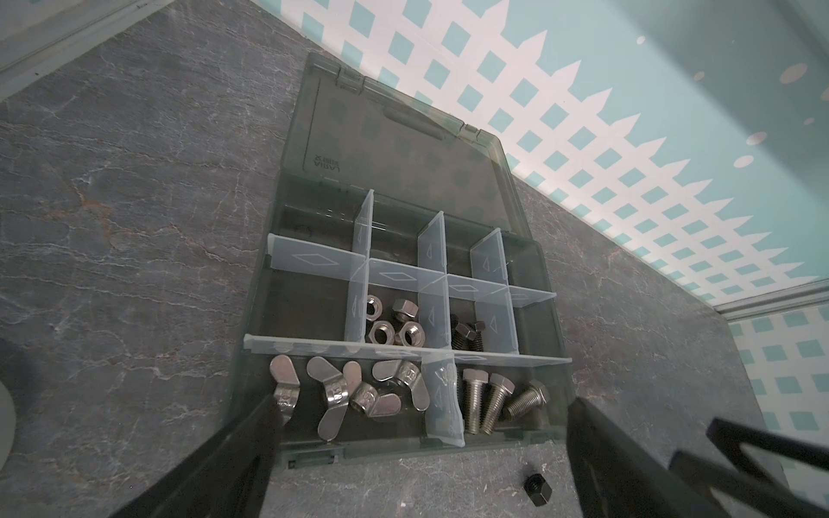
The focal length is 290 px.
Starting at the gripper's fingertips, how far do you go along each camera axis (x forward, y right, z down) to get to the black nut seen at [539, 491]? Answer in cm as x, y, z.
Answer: (16.6, 10.8, 15.2)
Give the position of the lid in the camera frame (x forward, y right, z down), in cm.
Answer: (35.1, -6.4, -12.8)
